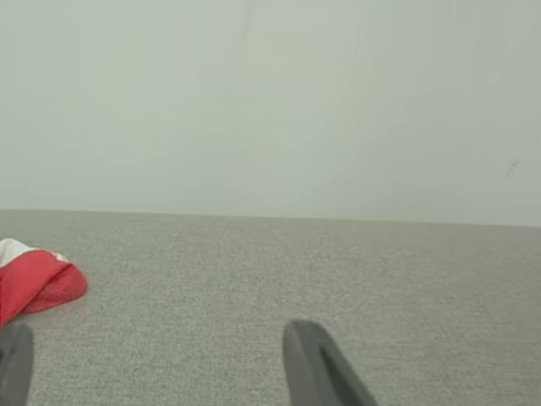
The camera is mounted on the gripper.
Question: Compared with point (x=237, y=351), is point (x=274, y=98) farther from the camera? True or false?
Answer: true

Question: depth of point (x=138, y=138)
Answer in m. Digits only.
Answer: 0.626

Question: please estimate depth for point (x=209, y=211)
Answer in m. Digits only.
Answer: 0.655

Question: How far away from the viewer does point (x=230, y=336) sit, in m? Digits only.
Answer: 0.312

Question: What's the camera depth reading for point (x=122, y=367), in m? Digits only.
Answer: 0.280

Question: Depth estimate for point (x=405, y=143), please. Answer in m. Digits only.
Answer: 0.650

